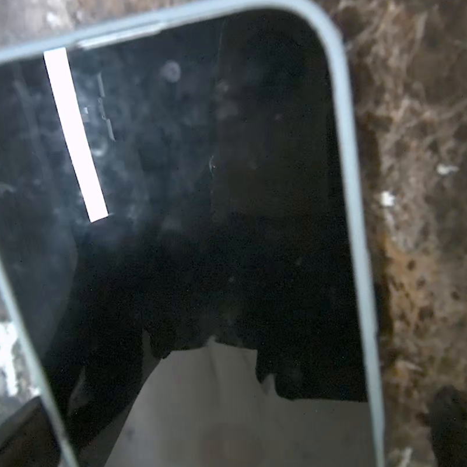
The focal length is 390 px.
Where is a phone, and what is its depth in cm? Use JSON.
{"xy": [151, 140], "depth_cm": 7.8}
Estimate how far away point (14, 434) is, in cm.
7.8
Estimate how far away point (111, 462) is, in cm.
10.0
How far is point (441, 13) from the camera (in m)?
0.074
